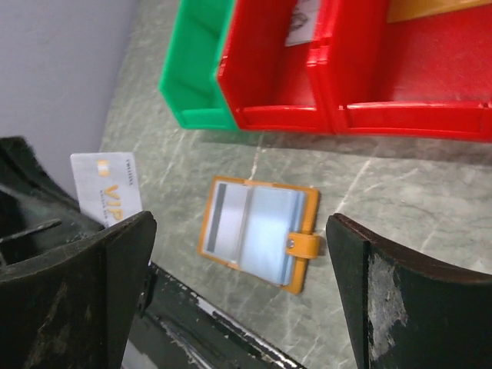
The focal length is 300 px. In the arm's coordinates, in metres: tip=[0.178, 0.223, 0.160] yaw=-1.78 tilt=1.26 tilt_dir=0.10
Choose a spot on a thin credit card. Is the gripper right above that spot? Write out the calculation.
Thin credit card: pixel (106, 181)
Going straight down, the gripper lands at: (369, 235)
Offset right in the image ≈ -0.113 m
Offset up in the image ≈ 0.033 m
Image right, in the arm's axes = (cos(yaw), sin(yaw)) = (cos(-1.78), sin(-1.78)) = (-0.208, -0.978)
Image up, in the arm's axes = (-sin(yaw), cos(yaw)) = (0.978, -0.208)
Move = offset right * image right + offset up * image up = -0.113 * (-0.208, -0.978) + 0.033 * (0.978, -0.208) = (0.056, 0.104) m
New position = tip + move = (0.178, 0.223) + (0.056, 0.104) = (0.234, 0.327) m
Distance to move = sqrt(0.056^2 + 0.104^2) = 0.118 m
Lined up (within 0.02 m)? 0.118 >= 0.02, so no
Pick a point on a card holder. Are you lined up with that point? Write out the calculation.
Card holder: pixel (258, 223)
Going straight down, the gripper lands at: (369, 235)
Offset right in the image ≈ -0.114 m
Offset up in the image ≈ 0.019 m
Image right, in the arm's axes = (cos(yaw), sin(yaw)) = (cos(-1.78), sin(-1.78)) = (-0.208, -0.978)
Image up, in the arm's axes = (-sin(yaw), cos(yaw)) = (0.978, -0.208)
Move = offset right * image right + offset up * image up = -0.114 * (-0.208, -0.978) + 0.019 * (0.978, -0.208) = (0.042, 0.108) m
New position = tip + move = (0.178, 0.223) + (0.042, 0.108) = (0.220, 0.331) m
Distance to move = sqrt(0.042^2 + 0.108^2) = 0.116 m
Lined up (within 0.02 m)? 0.116 >= 0.02, so no
